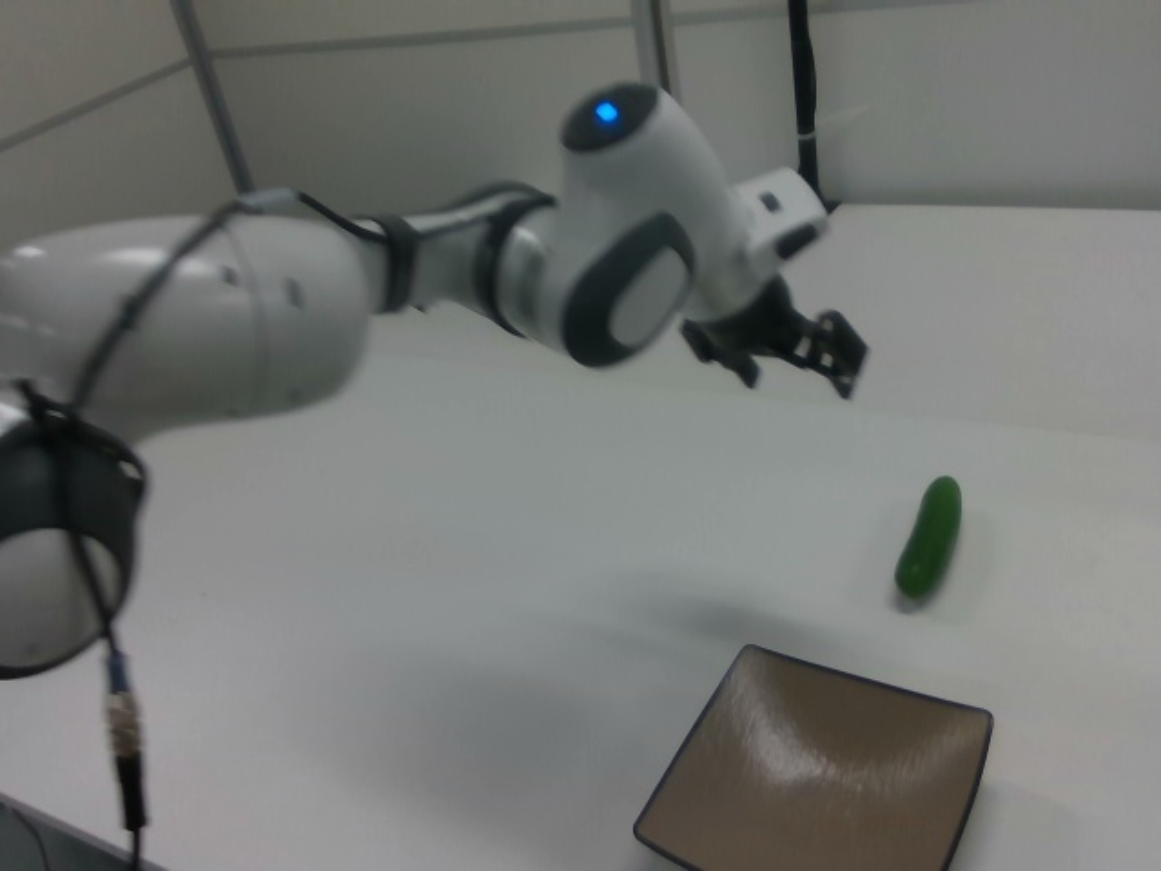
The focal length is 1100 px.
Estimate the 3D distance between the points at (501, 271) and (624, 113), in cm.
13.3
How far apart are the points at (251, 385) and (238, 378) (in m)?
0.009
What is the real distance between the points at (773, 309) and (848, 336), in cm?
7.1
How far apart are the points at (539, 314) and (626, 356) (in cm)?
6.6
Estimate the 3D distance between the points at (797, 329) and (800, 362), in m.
0.03
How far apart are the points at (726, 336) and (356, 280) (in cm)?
34.7
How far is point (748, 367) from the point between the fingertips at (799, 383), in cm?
4.7
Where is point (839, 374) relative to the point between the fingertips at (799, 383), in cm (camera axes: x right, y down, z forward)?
1.9, -0.4, -6.9
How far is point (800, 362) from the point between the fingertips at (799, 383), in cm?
8.0
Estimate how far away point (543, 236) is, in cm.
72.8
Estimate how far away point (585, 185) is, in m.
0.70
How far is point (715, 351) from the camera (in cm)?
95.8
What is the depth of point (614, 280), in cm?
70.0
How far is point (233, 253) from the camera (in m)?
0.55
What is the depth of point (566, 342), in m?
0.72
